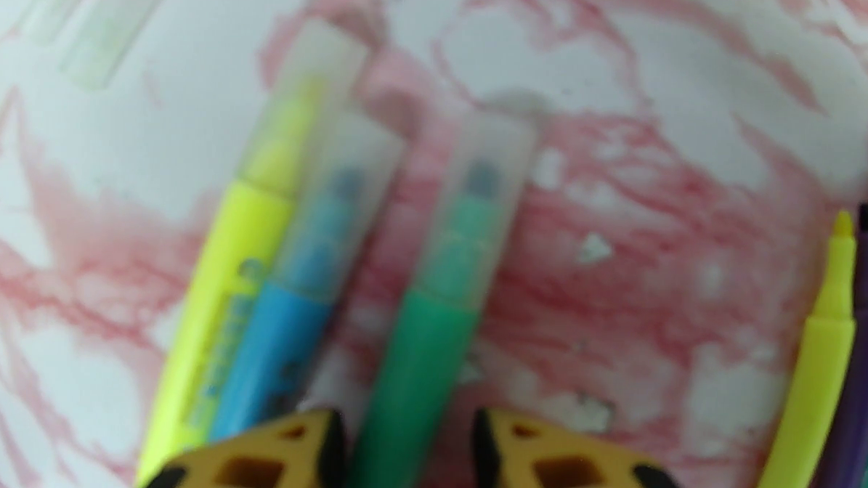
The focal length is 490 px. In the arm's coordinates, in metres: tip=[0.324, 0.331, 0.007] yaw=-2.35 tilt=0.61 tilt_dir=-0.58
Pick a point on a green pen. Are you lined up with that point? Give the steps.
Green pen: pixel (443, 302)
Going straight down, the gripper lands at: (419, 435)
Error right in the image ~ 0.005 m
Error up in the image ~ 0.029 m
Image right, in the arm's axes = (cos(yaw), sin(yaw)) = (cos(-2.35), sin(-2.35)) = (-0.703, -0.711)
Image up, in the arm's axes = (-sin(yaw), cos(yaw)) = (0.711, -0.703)
Move = error right * image right + error up * image up = 0.005 * (-0.703, -0.711) + 0.029 * (0.711, -0.703) = (0.017, -0.024) m
Goal = tip + move = (0.324, 0.331) + (0.017, -0.024) = (0.341, 0.307) m
Length of the move = sqrt(0.017**2 + (-0.024)**2) = 0.029 m
Lined up (within 0.02 m)? 0.029 >= 0.02, so no
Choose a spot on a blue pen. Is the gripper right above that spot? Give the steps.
Blue pen: pixel (362, 149)
Going straight down, the gripper lands at: (419, 435)
Error right in the image ~ -0.010 m
Error up in the image ~ 0.058 m
Image right, in the arm's axes = (cos(yaw), sin(yaw)) = (cos(-2.35), sin(-2.35)) = (-0.703, -0.711)
Image up, in the arm's axes = (-sin(yaw), cos(yaw)) = (0.711, -0.703)
Move = error right * image right + error up * image up = -0.010 * (-0.703, -0.711) + 0.058 * (0.711, -0.703) = (0.048, -0.034) m
Goal = tip + move = (0.324, 0.331) + (0.048, -0.034) = (0.372, 0.297) m
Length of the move = sqrt(0.048**2 + (-0.034)**2) = 0.059 m
Lined up (within 0.02 m)? 0.059 >= 0.02, so no
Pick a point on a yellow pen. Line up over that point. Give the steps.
Yellow pen: pixel (324, 64)
Going straight down, the gripper lands at: (419, 435)
Error right in the image ~ -0.019 m
Error up in the image ~ 0.077 m
Image right, in the arm's axes = (cos(yaw), sin(yaw)) = (cos(-2.35), sin(-2.35)) = (-0.703, -0.711)
Image up, in the arm's axes = (-sin(yaw), cos(yaw)) = (0.711, -0.703)
Move = error right * image right + error up * image up = -0.019 * (-0.703, -0.711) + 0.077 * (0.711, -0.703) = (0.068, -0.041) m
Goal = tip + move = (0.324, 0.331) + (0.068, -0.041) = (0.392, 0.290) m
Length of the move = sqrt(0.068**2 + (-0.041)**2) = 0.079 m
Already lined up (within 0.02 m)? 0.079 >= 0.02, so no
